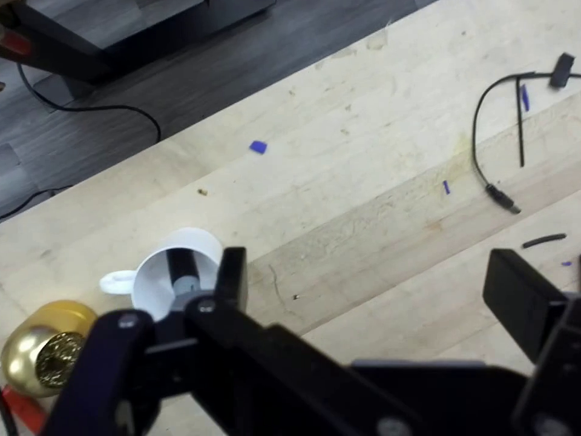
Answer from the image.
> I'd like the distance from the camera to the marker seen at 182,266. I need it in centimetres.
35.7
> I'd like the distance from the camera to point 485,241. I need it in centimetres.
45.1
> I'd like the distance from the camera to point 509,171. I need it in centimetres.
44.0
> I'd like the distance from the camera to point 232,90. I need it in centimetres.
127.1
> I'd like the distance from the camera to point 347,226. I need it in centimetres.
42.9
